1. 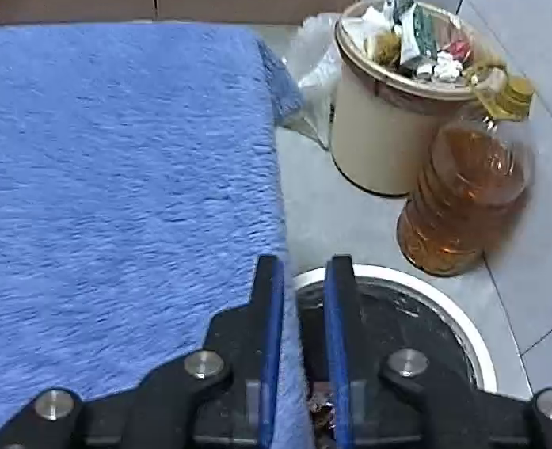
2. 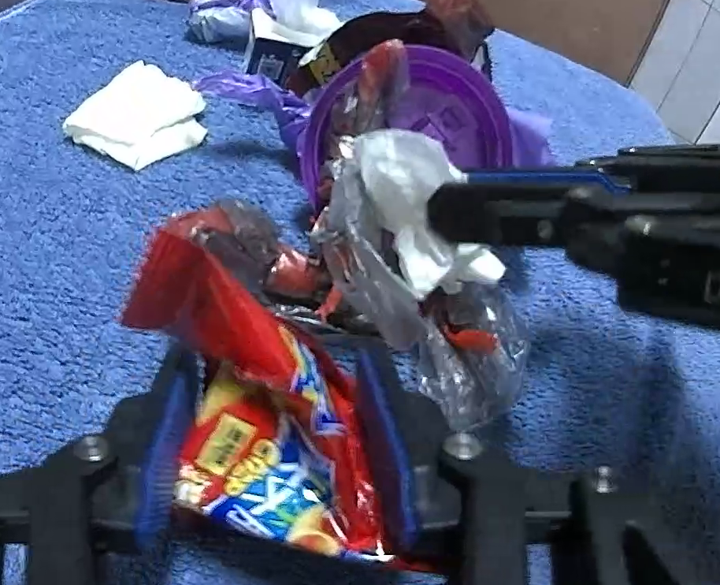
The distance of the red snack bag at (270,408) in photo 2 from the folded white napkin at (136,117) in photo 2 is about 6.6 inches.
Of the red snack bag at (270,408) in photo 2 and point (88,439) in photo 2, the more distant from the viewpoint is the red snack bag at (270,408) in photo 2.
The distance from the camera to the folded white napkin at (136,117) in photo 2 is 7.9 inches.
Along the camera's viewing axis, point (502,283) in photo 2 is 8.3 inches out.
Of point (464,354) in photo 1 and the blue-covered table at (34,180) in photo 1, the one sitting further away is point (464,354) in photo 1.
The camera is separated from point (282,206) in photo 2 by 7.9 inches.
